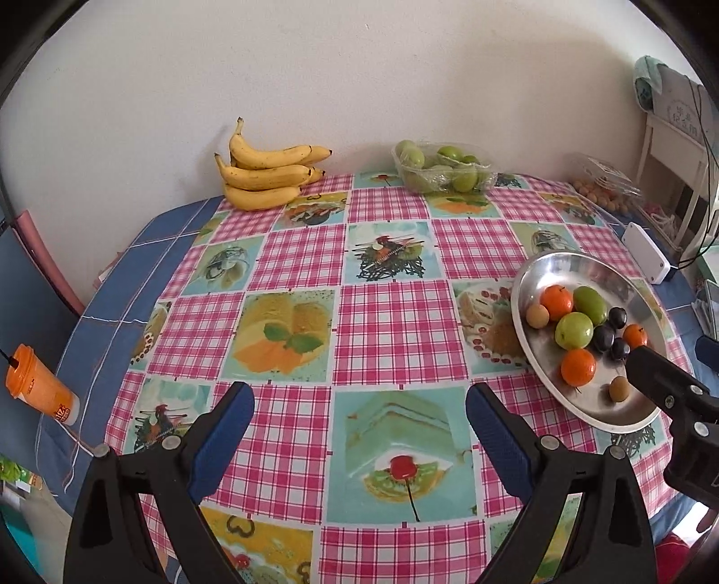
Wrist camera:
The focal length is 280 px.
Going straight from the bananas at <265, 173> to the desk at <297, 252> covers 19.6 centimeters.
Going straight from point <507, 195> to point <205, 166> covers 65.1 centimeters.
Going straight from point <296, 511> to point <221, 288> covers 28.9 centimeters.
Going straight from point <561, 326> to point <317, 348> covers 24.6 centimeters.
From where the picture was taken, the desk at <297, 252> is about 37.1 centimeters away.
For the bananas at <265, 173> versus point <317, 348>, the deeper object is the bananas at <265, 173>.
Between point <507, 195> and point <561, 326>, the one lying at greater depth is point <507, 195>.
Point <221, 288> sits 34.3 centimeters from the camera.
